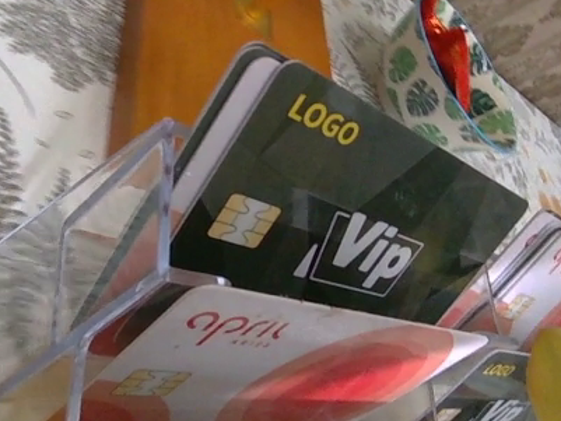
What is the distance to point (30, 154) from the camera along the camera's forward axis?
0.544ft

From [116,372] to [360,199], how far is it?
52 mm

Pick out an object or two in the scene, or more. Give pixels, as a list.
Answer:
- clear tiered rack (60,246)

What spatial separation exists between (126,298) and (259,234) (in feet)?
0.08

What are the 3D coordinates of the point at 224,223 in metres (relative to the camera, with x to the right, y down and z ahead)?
(-0.009, 0.002, 0.091)

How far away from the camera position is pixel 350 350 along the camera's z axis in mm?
113

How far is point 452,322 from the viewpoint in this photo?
0.14 meters

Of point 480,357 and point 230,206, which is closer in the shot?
point 230,206

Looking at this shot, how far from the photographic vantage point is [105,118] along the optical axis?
7.58 inches

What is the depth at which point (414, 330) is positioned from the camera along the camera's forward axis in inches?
4.54

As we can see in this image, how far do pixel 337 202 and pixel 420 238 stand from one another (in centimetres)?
2.6

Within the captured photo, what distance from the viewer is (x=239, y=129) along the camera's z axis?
3.24 inches

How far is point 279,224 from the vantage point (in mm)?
96

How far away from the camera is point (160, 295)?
0.08 m

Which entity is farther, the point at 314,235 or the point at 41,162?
the point at 41,162

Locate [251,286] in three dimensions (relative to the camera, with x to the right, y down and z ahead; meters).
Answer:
(-0.006, 0.014, 0.102)

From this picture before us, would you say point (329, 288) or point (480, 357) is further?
point (480, 357)

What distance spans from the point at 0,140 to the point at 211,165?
0.11 m
